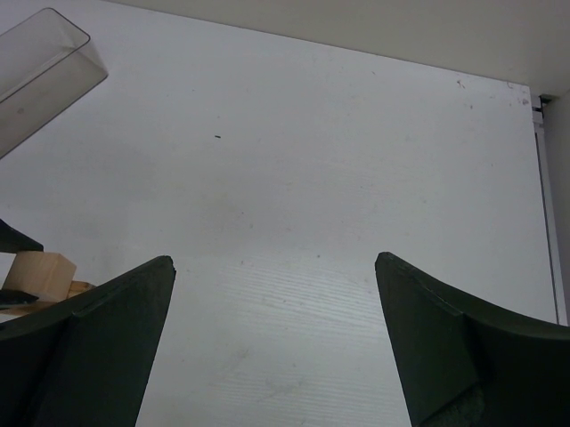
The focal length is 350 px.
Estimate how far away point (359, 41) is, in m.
0.505
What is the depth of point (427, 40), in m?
0.484
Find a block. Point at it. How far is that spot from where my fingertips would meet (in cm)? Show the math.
Where the fingertips would meet: pixel (274, 261), depth ≈ 14.9 cm
Block: pixel (42, 275), depth ≈ 24.5 cm
Forward = object depth - fingertip depth = 24.5 - 14.9 = 9.6 cm
Right of the fingertips ≈ -16.7 cm
Down from the fingertips ≈ 2.2 cm
Total distance = √(forward² + right² + down²) = √(9.6² + (-16.7)² + 2.2²) = 19.4 cm
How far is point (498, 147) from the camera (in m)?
0.484
